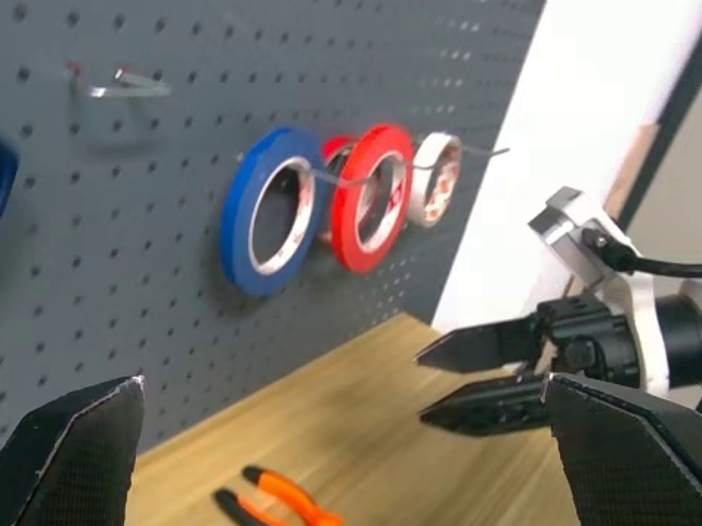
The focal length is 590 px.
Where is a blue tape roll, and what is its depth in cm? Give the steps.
Location: (294, 149)
Opposite edges: (241, 288), (306, 131)
Apparent size = √((306 − 241)² + (288 − 131)²) = 170 px
Actual size ≈ 11.1 cm
Depth = focal length × actual size / apparent size = 590 × 11.1 / 170 = 38.5 cm
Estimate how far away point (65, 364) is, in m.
0.340
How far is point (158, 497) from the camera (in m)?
0.424
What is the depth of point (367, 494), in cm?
46.8
